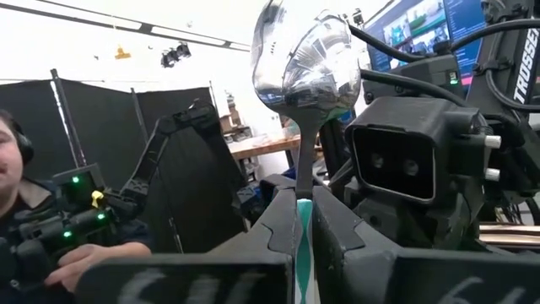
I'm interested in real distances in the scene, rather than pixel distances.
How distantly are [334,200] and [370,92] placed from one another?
15.1cm

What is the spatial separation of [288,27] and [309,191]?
0.206 ft

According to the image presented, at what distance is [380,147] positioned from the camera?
153 mm

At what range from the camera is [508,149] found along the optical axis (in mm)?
215

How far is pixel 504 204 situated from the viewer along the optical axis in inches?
9.06

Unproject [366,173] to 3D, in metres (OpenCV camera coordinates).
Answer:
(0.057, 0.012, 0.167)

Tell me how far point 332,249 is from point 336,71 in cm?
6.3

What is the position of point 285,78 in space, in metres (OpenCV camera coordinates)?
(0.004, -0.028, 0.102)

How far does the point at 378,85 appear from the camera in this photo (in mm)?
206

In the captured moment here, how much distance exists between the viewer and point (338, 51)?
0.101m

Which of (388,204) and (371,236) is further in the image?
(388,204)

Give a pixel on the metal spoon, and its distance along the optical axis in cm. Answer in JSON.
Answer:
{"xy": [307, 59], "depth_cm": 10.2}

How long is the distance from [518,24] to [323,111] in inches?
10.79

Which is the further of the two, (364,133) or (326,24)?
(364,133)

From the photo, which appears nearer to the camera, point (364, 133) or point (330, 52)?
point (330, 52)

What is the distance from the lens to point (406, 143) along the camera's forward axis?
0.143m

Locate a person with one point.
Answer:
(16,161)

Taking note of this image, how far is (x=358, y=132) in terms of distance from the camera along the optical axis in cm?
15.8

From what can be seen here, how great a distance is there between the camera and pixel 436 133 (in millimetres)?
136
